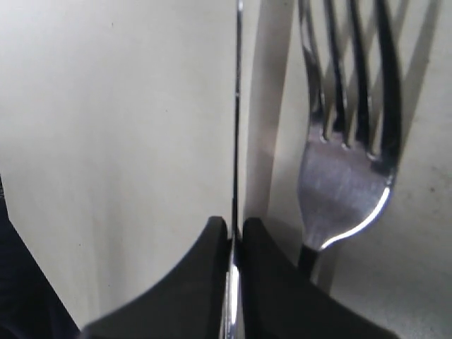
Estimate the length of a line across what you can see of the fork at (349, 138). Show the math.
Physical span ≈ 2.5 cm
Edge pixels: (307, 138), (400, 139)
Apparent span = √((400 - 307)² + (139 - 138)²) = 93 px
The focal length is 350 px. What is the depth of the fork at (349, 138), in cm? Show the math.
Depth = focal length · physical span / apparent span = 350 · 2.5 / 93 = 9.4 cm
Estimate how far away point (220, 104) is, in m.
0.126
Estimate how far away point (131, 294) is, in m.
0.230
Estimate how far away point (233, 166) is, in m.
0.128
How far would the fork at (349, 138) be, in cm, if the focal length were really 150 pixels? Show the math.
Depth = focal length · physical span / apparent span = 150 · 2.5 / 93 = 4.0 cm
